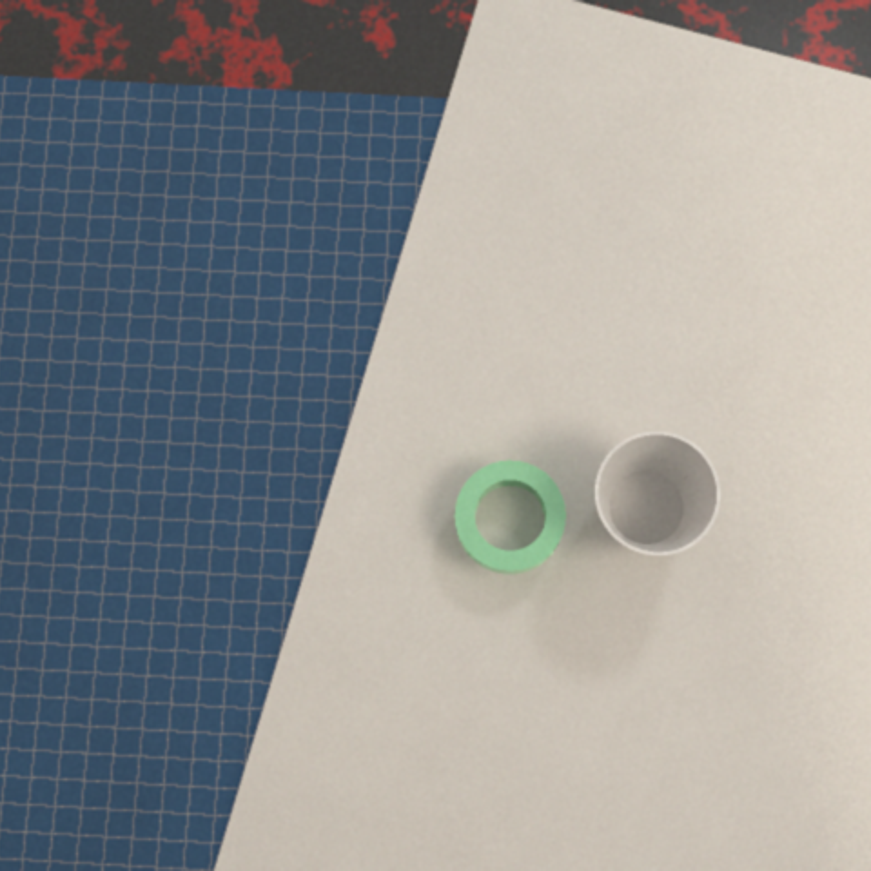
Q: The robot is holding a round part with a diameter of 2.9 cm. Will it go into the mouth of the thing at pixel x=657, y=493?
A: Yes
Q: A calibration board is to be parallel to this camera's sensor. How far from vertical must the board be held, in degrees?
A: 80 degrees
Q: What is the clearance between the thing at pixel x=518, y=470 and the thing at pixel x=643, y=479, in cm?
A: 1.6 cm
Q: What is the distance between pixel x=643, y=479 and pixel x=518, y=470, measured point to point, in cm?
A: 6.0 cm
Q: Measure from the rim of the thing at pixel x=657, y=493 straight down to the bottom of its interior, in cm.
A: 4.8 cm
